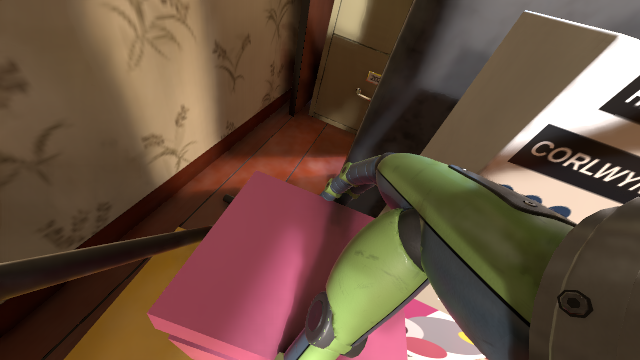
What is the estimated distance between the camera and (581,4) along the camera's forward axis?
0.860 ft

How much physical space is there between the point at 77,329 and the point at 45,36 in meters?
0.445

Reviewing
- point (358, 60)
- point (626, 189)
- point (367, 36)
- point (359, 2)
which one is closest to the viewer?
point (626, 189)

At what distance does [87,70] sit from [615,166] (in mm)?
573

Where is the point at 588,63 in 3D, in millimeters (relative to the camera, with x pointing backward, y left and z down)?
(-126, -150, -65)

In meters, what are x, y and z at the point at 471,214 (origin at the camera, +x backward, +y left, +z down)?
(-0.060, -0.041, 0.009)

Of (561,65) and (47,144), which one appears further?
(47,144)

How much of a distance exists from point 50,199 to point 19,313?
0.668 feet

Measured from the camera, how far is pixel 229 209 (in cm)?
17.6

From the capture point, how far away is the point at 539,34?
0.570 feet

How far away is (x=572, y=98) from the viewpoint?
0.445 ft

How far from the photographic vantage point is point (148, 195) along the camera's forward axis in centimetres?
51.5

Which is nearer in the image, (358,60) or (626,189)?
(626,189)

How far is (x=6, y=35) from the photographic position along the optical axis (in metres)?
0.241

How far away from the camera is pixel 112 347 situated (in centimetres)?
21.9

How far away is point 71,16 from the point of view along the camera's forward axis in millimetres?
281

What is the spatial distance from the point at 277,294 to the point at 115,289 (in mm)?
482

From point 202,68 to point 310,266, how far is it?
1.764 ft

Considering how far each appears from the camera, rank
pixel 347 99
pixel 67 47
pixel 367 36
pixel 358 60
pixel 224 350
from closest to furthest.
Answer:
pixel 224 350, pixel 67 47, pixel 367 36, pixel 358 60, pixel 347 99

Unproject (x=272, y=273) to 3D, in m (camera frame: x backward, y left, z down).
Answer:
(-0.151, 0.032, 0.063)

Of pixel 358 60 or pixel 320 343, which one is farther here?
pixel 358 60

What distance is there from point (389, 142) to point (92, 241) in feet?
1.992

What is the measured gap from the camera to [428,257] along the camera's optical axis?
0.065 m
